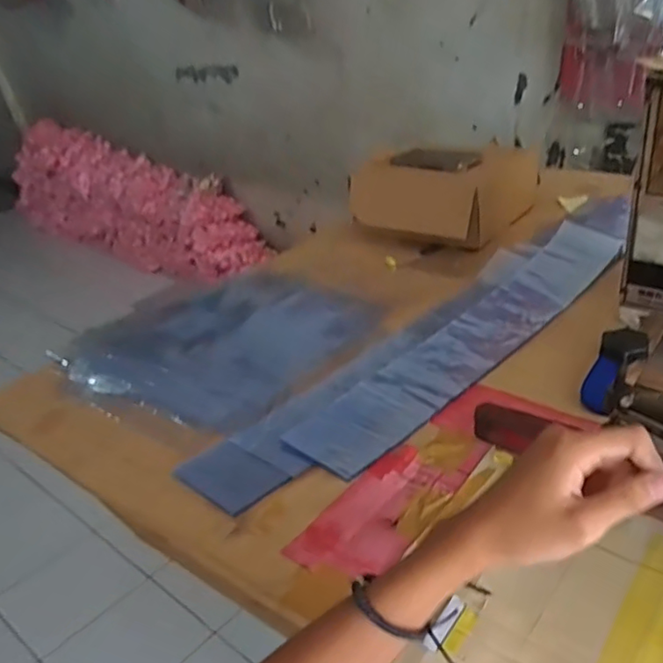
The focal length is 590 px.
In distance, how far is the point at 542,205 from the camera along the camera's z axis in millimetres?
1160

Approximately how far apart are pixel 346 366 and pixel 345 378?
0.098 feet

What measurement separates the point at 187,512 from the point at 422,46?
1833 millimetres

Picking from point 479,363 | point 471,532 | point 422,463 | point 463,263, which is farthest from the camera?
point 463,263

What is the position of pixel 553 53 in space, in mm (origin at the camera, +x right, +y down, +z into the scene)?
(635, -761, 1692)

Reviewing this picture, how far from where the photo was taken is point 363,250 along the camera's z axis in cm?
112.2

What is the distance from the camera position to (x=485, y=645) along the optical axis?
0.382m

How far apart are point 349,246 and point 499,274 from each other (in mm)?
341

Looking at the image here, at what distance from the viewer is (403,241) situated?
1.075 metres

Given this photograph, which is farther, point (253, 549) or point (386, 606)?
point (253, 549)

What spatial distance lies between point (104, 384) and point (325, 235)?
537 millimetres

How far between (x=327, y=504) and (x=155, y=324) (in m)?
0.420

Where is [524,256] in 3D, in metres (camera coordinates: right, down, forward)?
(0.301, -0.110, 0.888)

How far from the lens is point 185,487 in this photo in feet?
1.914

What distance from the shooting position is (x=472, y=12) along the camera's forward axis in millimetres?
1822

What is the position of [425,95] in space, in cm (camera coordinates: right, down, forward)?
(34.5, -78.0, 212.4)

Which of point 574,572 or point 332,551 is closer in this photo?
point 574,572

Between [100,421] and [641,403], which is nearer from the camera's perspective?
[641,403]

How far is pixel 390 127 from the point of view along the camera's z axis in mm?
2415

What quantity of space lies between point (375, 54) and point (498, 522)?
7.220 feet

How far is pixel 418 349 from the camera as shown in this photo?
729mm

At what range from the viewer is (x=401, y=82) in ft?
7.493

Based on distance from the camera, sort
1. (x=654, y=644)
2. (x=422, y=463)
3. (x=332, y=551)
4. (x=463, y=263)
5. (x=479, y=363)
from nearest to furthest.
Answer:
1. (x=654, y=644)
2. (x=332, y=551)
3. (x=422, y=463)
4. (x=479, y=363)
5. (x=463, y=263)
